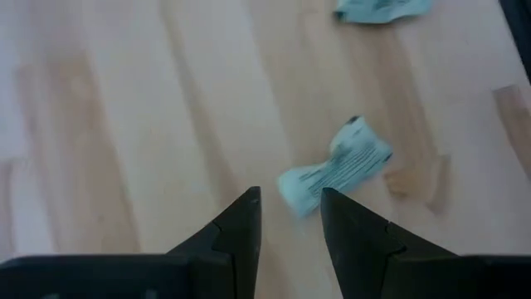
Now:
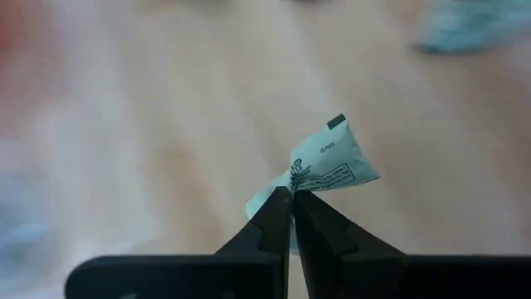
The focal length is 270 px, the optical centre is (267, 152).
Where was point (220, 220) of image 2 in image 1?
[107, 148]
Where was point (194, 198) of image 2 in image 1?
[79, 120]
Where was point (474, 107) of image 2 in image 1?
[362, 73]
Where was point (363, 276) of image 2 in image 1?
on the gripper
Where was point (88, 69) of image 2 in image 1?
out of view
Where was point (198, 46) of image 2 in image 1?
out of view
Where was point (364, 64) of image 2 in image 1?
[282, 16]
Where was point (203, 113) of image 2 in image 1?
[107, 28]
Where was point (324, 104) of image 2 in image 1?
[240, 45]
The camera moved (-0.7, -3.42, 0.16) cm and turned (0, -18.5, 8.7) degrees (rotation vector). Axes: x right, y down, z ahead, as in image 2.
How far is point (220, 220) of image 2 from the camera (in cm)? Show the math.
Same point in image 1: (107, 148)
Lens distortion: small
Corrected for the turn = (107, 148) rotated by (0, 18.5, -8.7) degrees = (210, 164)
Parallax in y = 164 - 220 = -56 px
Pixels from centre = 164 - 152 = 12 px
Depth = (focal length × move down - pixels from centre × move ahead) / parallax = (270 × (-3.42) - 12 × 0.16) / (-56) = (-923.4 - 1.92) / (-56) = -925.32 / (-56) = 16.5 cm
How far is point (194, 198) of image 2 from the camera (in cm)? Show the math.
Same point in image 1: (79, 120)
Lens distortion: small
Corrected for the turn = (79, 120) rotated by (0, 18.5, -8.7) degrees = (185, 143)
Parallax in y = 143 - 198 = -55 px
Pixels from centre = 143 - 152 = -9 px
Depth = (focal length × move down - pixels from centre × move ahead) / parallax = (270 × (-3.42) - (-9) × 0.16) / (-55) = (-923.4 - (-1.44)) / (-55) = -921.96 / (-55) = 16.8 cm
